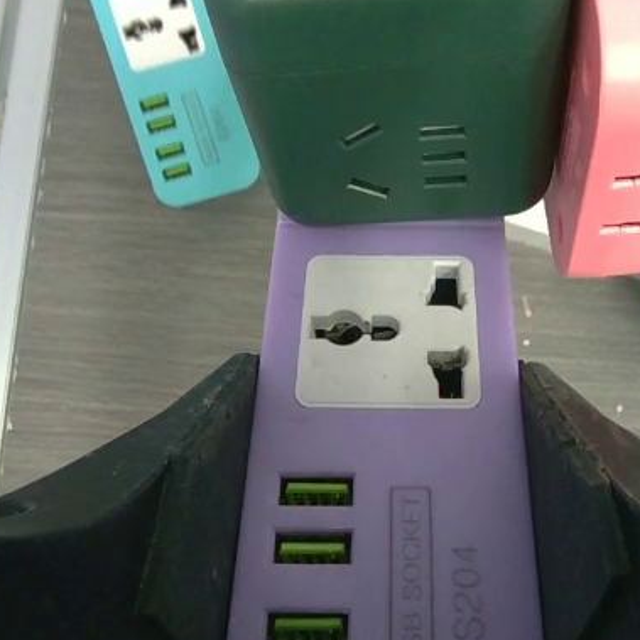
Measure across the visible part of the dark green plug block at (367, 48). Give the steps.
True size ~ 4.8 cm
Opposite edges: (223, 48), (564, 48)
Size in the image = 564 - 223 = 341 px
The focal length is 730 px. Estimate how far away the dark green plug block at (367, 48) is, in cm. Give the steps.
Distance = focal length * true size / size in the image = 730 * 4.8 / 341 = 10.3 cm
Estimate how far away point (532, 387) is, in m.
0.125
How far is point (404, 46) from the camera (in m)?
0.101
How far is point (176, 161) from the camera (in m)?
0.326
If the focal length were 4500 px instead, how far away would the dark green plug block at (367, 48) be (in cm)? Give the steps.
Distance = focal length * true size / size in the image = 4500 * 4.8 / 341 = 63.3 cm
